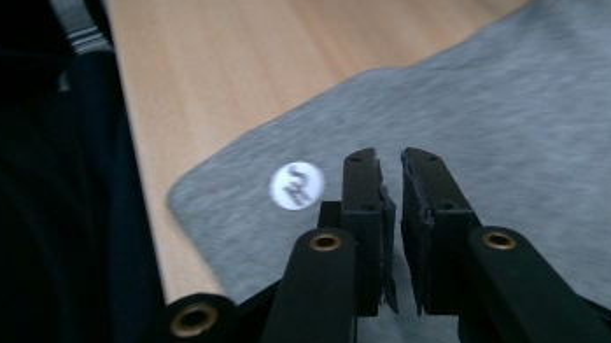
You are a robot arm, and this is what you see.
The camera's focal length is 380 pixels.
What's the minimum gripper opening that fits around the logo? 0.019 m
